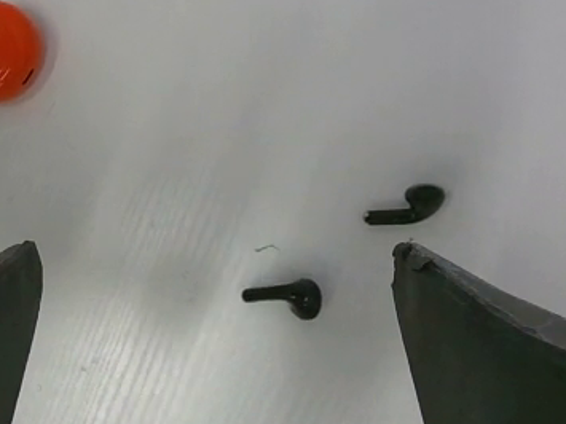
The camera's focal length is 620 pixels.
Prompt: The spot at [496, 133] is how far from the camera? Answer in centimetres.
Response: 25.6 cm from the camera.

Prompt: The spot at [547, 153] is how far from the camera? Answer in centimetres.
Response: 25.3 cm from the camera.

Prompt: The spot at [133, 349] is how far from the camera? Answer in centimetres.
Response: 26.7 cm from the camera.

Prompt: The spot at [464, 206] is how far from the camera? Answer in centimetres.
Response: 25.5 cm from the camera.

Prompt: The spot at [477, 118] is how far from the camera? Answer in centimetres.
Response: 25.7 cm from the camera.

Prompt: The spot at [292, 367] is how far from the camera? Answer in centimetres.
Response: 25.8 cm from the camera.

